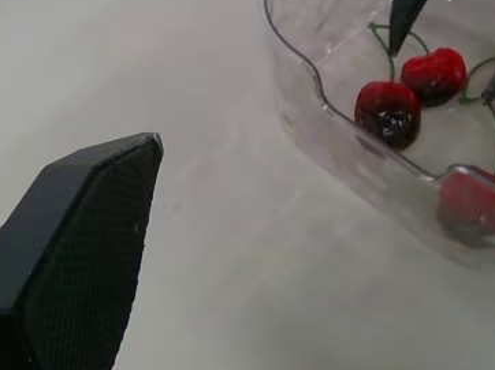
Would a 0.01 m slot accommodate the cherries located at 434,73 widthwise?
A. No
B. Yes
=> A
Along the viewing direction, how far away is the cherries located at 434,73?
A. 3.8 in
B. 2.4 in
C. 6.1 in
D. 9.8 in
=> D
